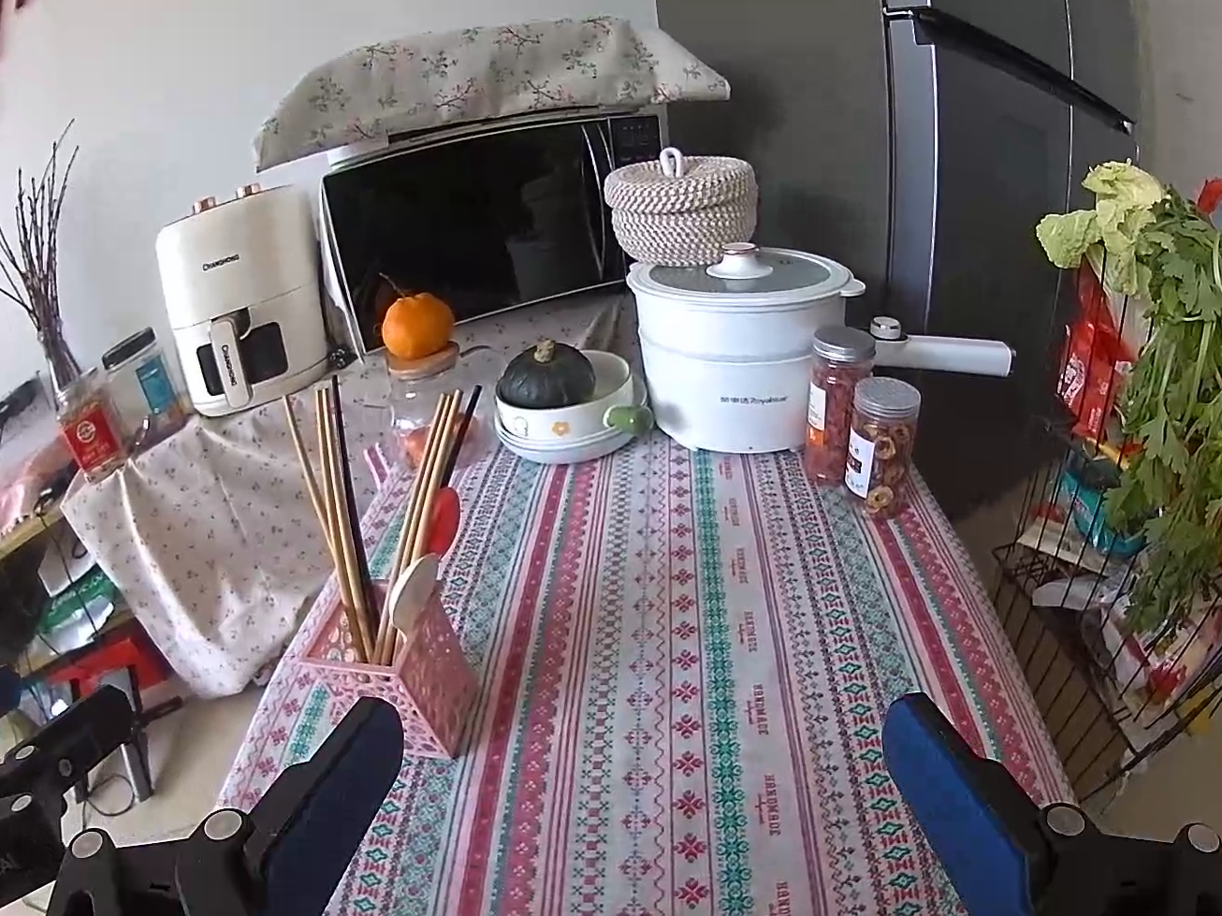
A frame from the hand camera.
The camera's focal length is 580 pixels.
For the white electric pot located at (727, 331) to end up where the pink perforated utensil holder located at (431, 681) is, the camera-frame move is 20.3 cm to the left, 27.1 cm down and 16.2 cm back.
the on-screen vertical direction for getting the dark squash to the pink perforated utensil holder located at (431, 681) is down
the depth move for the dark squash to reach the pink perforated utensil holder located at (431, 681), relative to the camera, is closer
